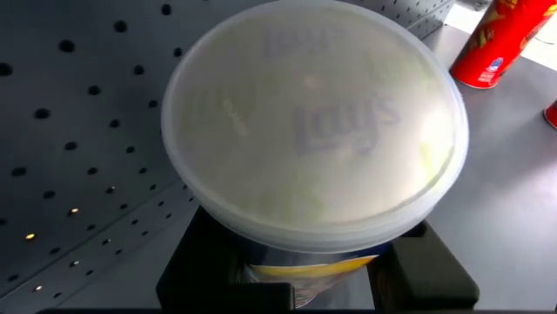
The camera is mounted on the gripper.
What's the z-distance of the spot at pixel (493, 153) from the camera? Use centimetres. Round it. It's 34 centimetres away.
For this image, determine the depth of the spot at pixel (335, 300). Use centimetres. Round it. Roughly 24 centimetres.
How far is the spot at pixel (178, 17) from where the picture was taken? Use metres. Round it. About 0.17 metres.
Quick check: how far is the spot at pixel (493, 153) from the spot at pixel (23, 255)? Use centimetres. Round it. Somewhere around 46 centimetres.
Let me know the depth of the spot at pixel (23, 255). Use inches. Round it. 8 inches, roughly.
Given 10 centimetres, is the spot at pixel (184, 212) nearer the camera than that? No
